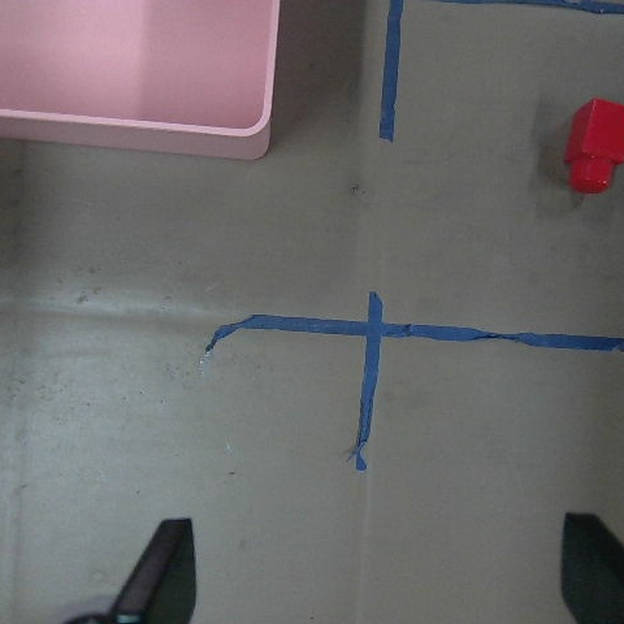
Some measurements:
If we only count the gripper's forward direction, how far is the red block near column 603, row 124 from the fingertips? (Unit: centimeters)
25.7cm

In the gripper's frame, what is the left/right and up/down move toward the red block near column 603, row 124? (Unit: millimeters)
168mm to the right and 154mm up

